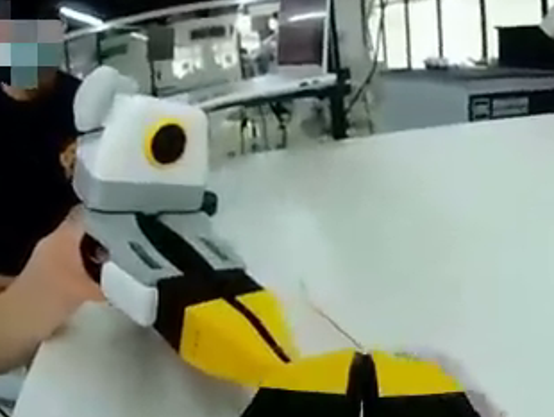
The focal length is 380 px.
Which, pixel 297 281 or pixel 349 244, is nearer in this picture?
pixel 297 281

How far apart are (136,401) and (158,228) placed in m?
0.115

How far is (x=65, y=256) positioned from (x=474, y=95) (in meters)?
2.394

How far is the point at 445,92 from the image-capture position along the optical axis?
2.262 m

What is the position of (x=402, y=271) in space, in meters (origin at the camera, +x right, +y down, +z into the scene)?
(0.103, 0.053, 0.300)

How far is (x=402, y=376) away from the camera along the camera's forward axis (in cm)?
9.2

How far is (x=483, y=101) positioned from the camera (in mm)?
2064

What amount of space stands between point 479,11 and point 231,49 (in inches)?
134.54

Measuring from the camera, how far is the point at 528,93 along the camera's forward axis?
2085 millimetres

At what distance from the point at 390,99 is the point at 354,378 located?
11.019 ft

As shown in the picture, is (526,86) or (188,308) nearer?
(188,308)

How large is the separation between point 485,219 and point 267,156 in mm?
445

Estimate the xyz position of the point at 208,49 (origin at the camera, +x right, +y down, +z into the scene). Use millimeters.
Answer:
(-1066, -2241, 5059)

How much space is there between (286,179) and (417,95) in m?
2.484

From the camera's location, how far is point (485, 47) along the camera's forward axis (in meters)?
3.755

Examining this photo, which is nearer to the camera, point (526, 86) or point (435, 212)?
point (435, 212)

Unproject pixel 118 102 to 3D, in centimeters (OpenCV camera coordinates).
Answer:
(-7.8, -4.8, 16.6)

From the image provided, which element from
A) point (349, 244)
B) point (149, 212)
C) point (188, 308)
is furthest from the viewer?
point (349, 244)

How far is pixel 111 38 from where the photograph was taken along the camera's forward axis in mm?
4965

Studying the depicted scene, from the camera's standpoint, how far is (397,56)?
509.9 centimetres

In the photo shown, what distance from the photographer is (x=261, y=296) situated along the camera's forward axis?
0.549 feet

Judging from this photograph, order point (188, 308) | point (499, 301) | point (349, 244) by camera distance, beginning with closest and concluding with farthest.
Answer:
point (188, 308) → point (499, 301) → point (349, 244)

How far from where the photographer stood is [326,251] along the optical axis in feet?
1.155
